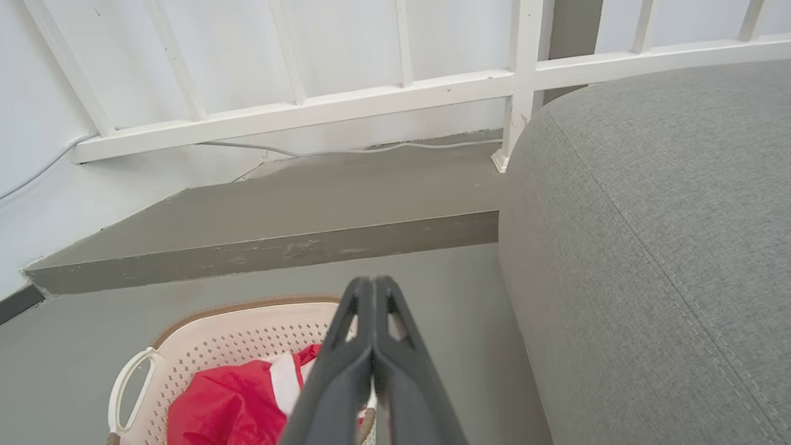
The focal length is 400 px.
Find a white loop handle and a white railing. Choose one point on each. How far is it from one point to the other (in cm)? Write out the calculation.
White loop handle: at (150, 354), depth ≈ 49.5 cm
White railing: at (532, 74), depth ≈ 70.1 cm
Difference across the image ≈ 71.2 cm
Depth difference = 70.1 − 49.5 = 20.6 cm
Straight-line distance = √(difference across the image² + depth difference²) = √(71.2² + 20.6²) = 74.1 cm
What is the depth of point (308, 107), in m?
0.733
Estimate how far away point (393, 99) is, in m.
0.726
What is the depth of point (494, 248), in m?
0.743
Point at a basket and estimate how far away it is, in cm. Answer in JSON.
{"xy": [238, 333], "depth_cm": 55.7}
